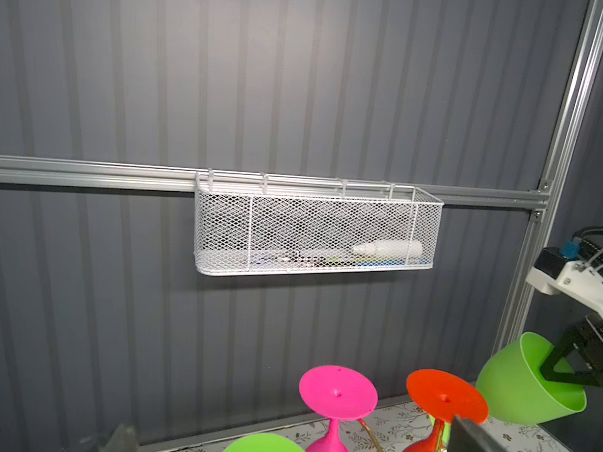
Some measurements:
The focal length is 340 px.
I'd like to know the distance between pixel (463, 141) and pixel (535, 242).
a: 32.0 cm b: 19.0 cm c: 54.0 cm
a

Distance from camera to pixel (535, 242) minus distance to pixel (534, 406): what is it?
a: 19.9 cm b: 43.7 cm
b

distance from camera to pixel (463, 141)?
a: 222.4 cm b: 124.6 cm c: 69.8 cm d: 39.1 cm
c

